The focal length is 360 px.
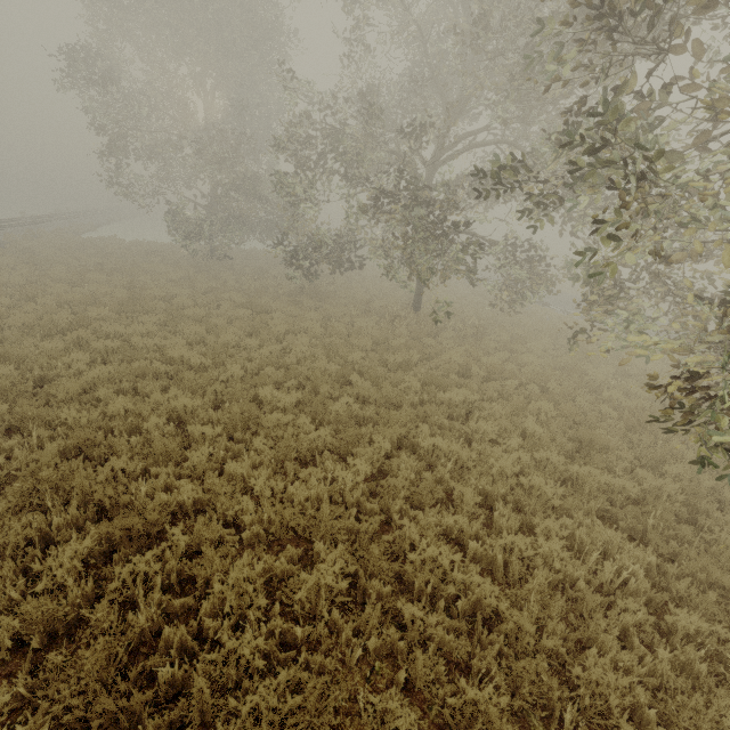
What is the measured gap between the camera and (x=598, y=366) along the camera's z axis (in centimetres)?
1362

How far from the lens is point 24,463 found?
544 cm

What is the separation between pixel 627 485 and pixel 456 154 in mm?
10531

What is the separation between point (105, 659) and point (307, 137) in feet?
49.5

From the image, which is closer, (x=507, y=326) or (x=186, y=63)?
(x=507, y=326)

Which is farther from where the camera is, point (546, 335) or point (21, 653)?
point (546, 335)

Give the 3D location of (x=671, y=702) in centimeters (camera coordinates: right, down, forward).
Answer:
(294, 324, 351)

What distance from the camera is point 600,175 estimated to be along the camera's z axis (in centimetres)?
541

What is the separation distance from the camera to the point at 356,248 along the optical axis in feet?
55.3

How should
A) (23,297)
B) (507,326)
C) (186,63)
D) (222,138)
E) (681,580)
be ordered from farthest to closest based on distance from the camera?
(186,63) → (222,138) → (507,326) → (23,297) → (681,580)

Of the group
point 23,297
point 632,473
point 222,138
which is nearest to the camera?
point 632,473

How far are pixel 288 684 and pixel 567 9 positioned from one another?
45.9 ft

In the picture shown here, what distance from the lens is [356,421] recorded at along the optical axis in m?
8.33

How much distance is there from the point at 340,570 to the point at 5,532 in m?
3.95

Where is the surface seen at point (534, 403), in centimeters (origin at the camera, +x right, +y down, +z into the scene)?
(414, 93, 892)

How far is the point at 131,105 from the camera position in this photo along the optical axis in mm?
19422

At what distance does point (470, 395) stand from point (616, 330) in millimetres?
15777

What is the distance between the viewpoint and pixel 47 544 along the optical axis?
15.3 feet

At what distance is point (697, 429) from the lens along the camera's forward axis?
4.95 metres

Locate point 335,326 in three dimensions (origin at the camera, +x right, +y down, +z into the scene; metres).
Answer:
(-1.04, -1.36, 12.99)

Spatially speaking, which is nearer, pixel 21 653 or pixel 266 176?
pixel 21 653

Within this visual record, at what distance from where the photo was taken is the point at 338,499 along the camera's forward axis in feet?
18.9

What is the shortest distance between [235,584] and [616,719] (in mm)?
3860
